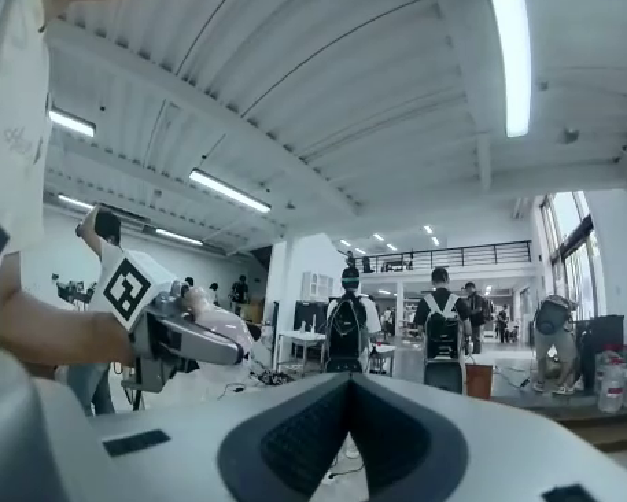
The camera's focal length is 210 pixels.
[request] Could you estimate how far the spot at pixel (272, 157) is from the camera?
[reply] 212.7 cm.
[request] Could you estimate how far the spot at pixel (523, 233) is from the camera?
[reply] 448.5 cm.
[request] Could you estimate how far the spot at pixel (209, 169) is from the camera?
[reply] 265.8 cm.
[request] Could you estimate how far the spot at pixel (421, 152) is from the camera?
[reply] 184.4 cm.
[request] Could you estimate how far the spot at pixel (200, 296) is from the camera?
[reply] 27.2 cm.
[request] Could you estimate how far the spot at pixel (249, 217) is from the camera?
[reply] 396.4 cm.
